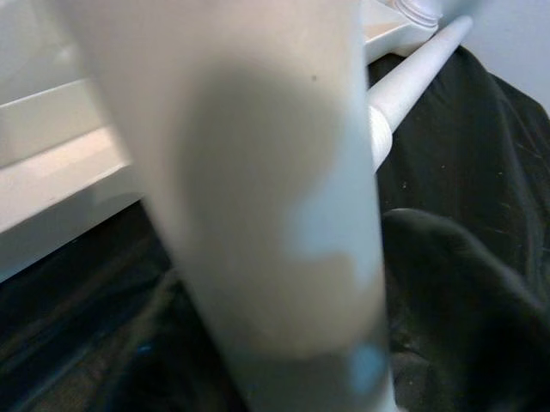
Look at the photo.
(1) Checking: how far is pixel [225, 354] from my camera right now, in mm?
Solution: about 61 mm
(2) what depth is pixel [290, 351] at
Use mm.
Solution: about 60 mm
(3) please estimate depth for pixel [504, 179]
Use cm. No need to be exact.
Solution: about 29 cm
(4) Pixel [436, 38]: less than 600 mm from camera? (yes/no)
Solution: yes
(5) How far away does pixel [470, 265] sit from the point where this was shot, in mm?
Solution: about 63 mm
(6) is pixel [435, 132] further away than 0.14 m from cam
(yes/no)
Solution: yes
